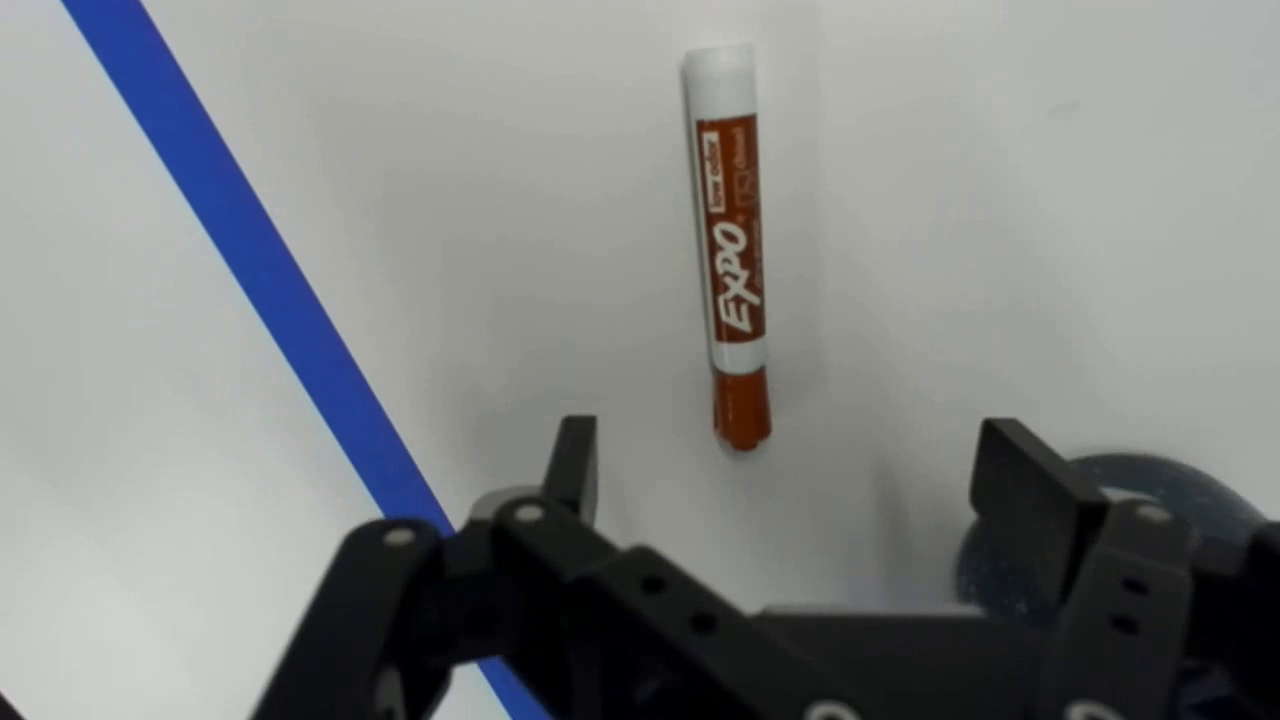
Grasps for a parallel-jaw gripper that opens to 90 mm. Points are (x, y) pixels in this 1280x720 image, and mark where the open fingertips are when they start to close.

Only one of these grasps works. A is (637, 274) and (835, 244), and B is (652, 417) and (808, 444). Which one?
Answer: A

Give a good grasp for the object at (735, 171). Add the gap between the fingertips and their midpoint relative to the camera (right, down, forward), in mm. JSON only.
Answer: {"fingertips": [[669, 283], [801, 275]], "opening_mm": 39, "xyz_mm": [26, -25, 217]}

